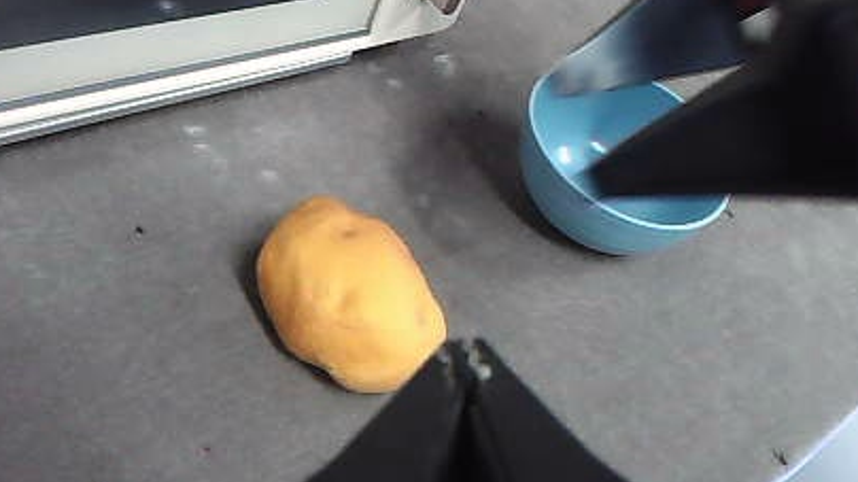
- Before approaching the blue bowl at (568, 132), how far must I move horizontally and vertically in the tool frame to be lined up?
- 0.060 m to the right and 0.101 m down.
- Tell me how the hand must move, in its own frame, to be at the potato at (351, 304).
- 0.048 m to the left, 0.119 m down and 0.251 m forward.
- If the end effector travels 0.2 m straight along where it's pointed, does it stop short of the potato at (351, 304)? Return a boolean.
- True
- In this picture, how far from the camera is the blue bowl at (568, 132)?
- Approximately 0.561 m.
